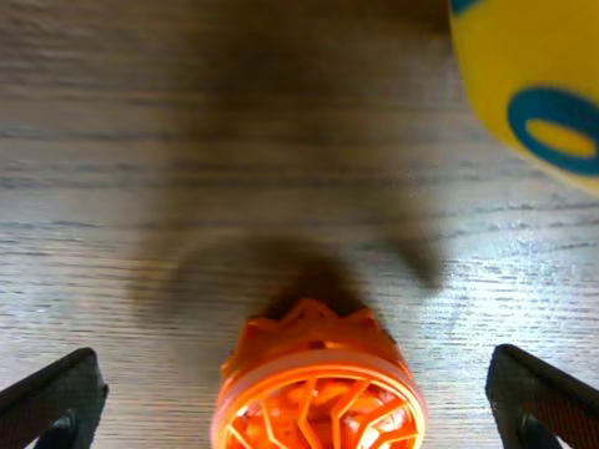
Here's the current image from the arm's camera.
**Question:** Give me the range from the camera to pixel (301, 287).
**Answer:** The range from the camera to pixel (301, 287) is 10.6 centimeters.

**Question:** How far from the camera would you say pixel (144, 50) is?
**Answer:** The range from the camera to pixel (144, 50) is 8.0 centimeters.

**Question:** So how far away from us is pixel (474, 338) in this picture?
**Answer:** Measured from the camera, pixel (474, 338) is 11.7 centimeters away.

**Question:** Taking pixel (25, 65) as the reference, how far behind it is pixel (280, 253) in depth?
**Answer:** The range offset of pixel (280, 253) beyond pixel (25, 65) is 2.2 centimeters.

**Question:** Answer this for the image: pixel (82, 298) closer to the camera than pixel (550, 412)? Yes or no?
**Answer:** no

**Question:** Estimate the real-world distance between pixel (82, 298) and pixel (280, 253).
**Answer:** Straight-line distance, pixel (82, 298) to pixel (280, 253): 5.3 centimeters.

